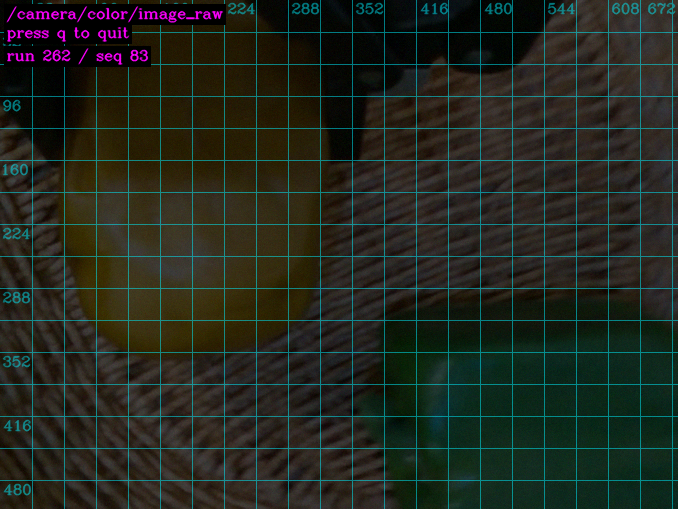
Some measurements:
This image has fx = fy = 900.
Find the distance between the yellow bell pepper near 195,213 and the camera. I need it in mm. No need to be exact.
155

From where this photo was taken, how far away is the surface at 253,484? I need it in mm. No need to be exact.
248

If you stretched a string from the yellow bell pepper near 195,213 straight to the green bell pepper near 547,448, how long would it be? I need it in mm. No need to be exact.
98

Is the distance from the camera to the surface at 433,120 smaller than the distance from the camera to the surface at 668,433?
No.

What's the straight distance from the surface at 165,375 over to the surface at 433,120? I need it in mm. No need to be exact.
103

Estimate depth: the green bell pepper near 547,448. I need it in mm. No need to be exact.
200

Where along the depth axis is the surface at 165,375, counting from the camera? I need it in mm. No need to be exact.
245

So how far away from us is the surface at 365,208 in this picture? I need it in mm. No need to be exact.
256

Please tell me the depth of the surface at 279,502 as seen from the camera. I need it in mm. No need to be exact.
249

